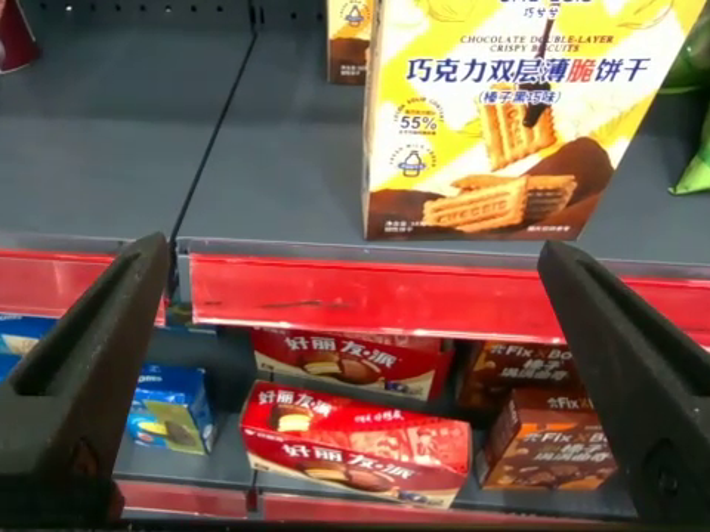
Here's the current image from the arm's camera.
Taking the point at (586, 300) as the reference, how far behind it is the point at (343, 448) in depth in cm? Return JSON.

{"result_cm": 39.2}

Distance from camera to the yellow box near (519, 120): does it exceed 10 cm? Return JSON.

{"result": true}

Out of the point at (315, 80) and the point at (548, 210), which is closer in? Return JSON.

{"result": "point at (548, 210)"}

From the camera, how far is the point at (284, 46) in cm? Return JSON.

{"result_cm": 42.1}

Camera distance of the point at (478, 93) in cm? Return JSON.

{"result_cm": 19.9}

What depth would a depth sensor at the camera report for the point at (574, 331) in cm? Return JSON.

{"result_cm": 10.8}

Q: distance between the point at (548, 210) and the yellow box near (519, 120) in cm? Return JSON.

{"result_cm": 6.1}

